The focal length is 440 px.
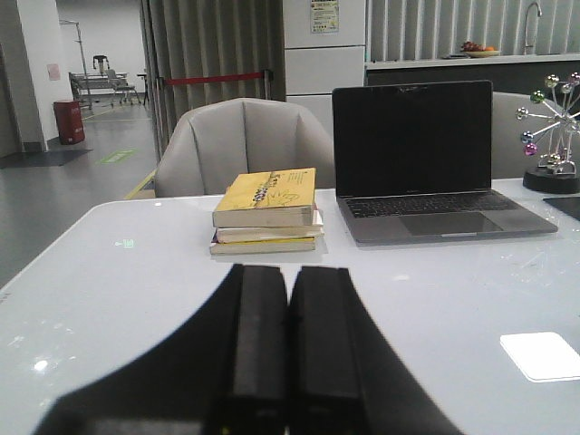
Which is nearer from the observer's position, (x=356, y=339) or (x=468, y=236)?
(x=356, y=339)

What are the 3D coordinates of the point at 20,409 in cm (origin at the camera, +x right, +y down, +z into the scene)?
(-22.7, 17.8, 37.5)

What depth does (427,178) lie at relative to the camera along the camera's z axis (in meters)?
0.849

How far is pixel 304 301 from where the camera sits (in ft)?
0.322

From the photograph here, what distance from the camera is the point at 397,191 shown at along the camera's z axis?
0.849 meters

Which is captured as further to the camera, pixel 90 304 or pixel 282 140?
pixel 282 140

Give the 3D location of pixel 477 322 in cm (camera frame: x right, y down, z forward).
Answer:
(19.3, 12.9, 46.3)

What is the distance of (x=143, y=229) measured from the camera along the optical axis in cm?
75.6

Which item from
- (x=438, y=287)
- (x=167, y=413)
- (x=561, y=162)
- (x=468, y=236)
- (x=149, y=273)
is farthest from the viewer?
(x=561, y=162)

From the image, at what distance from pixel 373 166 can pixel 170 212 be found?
0.392m

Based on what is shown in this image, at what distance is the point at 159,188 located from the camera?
3.487ft

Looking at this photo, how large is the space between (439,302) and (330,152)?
0.649 m

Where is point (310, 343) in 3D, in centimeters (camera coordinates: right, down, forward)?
(0.4, 2.7, 8.3)

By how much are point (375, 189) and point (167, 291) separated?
45.1cm

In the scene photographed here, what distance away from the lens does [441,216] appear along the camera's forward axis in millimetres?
727

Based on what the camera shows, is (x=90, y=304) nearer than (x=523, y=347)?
No

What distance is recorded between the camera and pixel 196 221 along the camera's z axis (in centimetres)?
78.1

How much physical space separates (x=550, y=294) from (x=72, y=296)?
56.6 cm

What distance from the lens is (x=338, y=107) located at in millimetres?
821

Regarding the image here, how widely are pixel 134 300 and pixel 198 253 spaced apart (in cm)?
13.5

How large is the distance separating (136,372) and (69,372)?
0.414m

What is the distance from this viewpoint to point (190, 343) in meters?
0.082

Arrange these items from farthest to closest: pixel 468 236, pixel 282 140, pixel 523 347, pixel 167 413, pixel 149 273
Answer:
pixel 282 140 → pixel 468 236 → pixel 149 273 → pixel 523 347 → pixel 167 413
